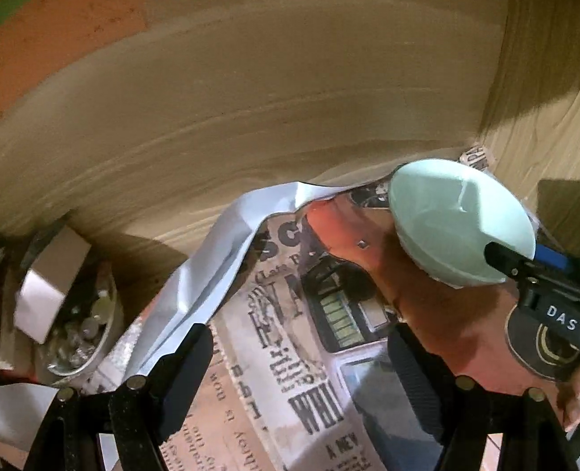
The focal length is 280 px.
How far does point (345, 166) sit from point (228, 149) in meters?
0.101

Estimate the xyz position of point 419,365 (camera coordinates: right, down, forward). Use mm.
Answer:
(42, 41, 74)

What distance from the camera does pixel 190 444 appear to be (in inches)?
5.15

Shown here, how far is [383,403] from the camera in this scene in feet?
0.454

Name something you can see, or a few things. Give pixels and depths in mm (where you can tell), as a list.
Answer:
- crumpled white sheet [230,251]: 205 mm
- small cardboard box [51,287]

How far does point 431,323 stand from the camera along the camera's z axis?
0.167 metres

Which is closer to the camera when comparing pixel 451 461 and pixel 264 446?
pixel 451 461

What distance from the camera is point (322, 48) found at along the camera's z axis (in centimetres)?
14.8

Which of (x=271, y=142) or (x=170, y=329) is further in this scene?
(x=271, y=142)

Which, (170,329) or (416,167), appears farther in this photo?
(416,167)

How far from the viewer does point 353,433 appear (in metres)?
0.129

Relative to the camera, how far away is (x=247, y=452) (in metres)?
0.127

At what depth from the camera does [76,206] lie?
0.156m

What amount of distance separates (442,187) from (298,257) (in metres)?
0.147

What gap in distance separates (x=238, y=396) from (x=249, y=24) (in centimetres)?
23.0

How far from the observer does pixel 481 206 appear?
0.690 ft

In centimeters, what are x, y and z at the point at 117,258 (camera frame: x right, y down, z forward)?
(-15.0, 1.7, 20.3)

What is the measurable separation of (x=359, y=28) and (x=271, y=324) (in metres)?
0.217
